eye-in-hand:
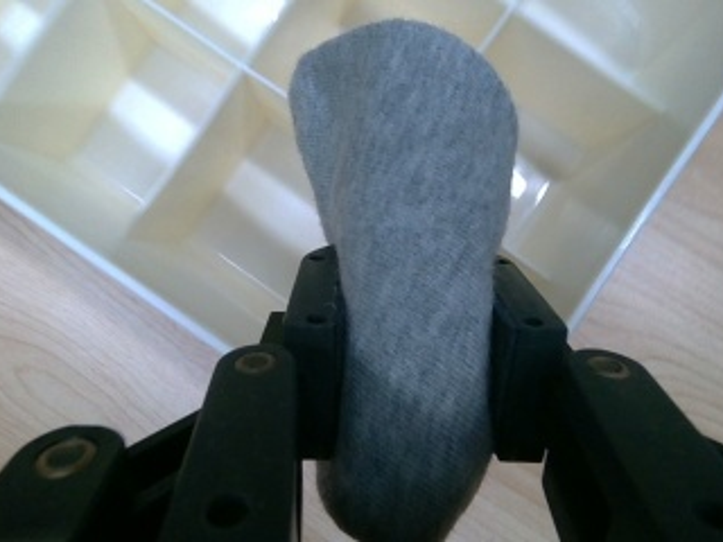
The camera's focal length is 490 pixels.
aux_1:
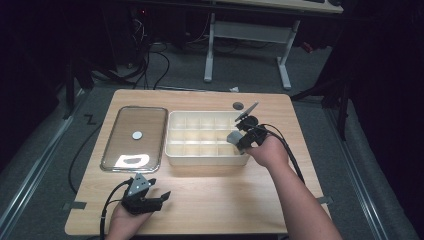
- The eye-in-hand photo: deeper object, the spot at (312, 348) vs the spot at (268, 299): the spot at (268, 299)
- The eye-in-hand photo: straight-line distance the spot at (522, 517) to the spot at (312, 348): 16.6 cm
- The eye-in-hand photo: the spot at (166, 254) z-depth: 16.6 cm
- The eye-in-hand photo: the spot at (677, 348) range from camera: 20.0 cm
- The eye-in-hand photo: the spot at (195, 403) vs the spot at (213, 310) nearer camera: the spot at (213, 310)
